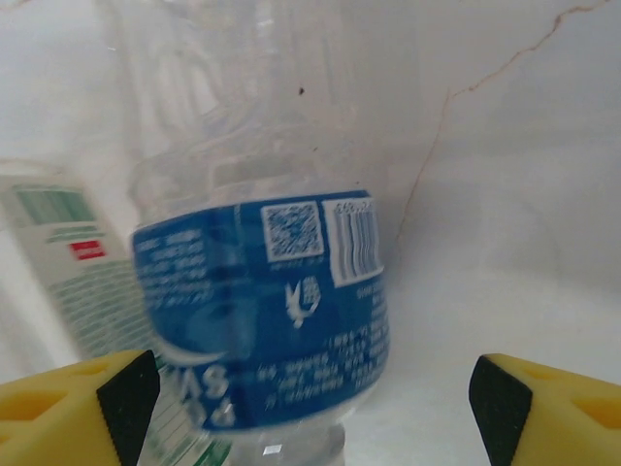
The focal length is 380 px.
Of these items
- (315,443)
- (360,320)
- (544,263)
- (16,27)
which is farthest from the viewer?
(16,27)

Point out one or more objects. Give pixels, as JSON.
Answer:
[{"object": "clear ridged bottle", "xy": [262, 301]}]

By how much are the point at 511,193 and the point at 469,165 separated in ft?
0.05

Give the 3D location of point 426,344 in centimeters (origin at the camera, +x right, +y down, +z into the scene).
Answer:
(3.9, 3.7, 12.6)

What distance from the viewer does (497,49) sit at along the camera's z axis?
0.12 m

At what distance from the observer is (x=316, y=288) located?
3.10 inches

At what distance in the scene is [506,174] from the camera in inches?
4.60

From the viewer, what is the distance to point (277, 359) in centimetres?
7.7

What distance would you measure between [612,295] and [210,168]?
0.14 meters

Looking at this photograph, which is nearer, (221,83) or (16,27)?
(221,83)

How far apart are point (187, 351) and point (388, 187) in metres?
0.08

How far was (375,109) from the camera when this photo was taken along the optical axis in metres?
0.13

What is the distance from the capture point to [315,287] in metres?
0.08

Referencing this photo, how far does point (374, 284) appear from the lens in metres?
0.09

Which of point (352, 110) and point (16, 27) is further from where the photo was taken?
point (16, 27)

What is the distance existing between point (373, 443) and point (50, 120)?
18.9cm

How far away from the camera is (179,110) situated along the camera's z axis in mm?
149

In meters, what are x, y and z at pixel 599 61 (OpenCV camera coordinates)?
(0.083, -0.049, 0.108)
